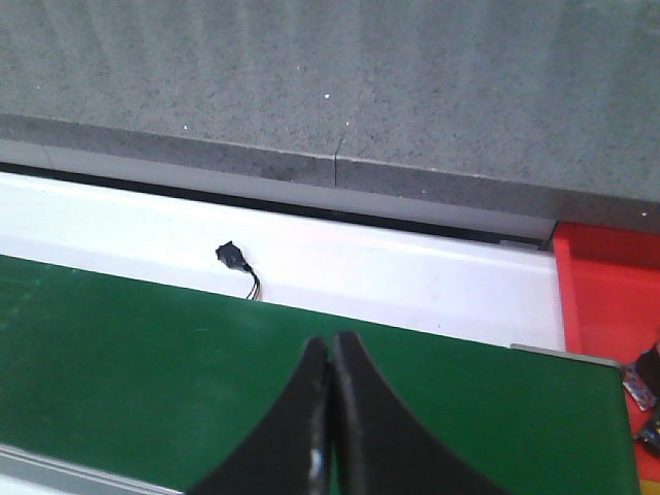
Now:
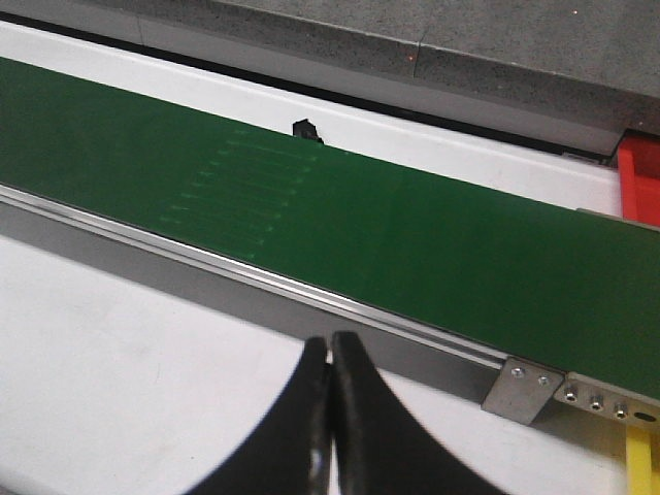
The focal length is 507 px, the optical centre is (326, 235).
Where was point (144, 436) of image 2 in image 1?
out of view
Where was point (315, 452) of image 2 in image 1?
on the gripper
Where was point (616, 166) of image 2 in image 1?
[553, 253]
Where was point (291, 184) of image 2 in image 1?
[205, 361]
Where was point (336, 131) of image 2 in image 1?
[264, 248]
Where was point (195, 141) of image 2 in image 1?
[98, 317]
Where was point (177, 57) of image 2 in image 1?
[90, 178]
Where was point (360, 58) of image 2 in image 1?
[277, 172]
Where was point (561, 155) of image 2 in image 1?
[498, 243]
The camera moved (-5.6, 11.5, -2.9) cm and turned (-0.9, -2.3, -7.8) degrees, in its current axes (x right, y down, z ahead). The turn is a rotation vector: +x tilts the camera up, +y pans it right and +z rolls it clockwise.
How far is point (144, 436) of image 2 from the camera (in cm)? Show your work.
Match in image 1: out of view, so can't triangulate
Depth by eye ~ 33.4 cm
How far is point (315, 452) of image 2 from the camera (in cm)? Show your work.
Match in image 1: it moves with the camera, so can't triangulate
Depth by eye ~ 7.0 cm
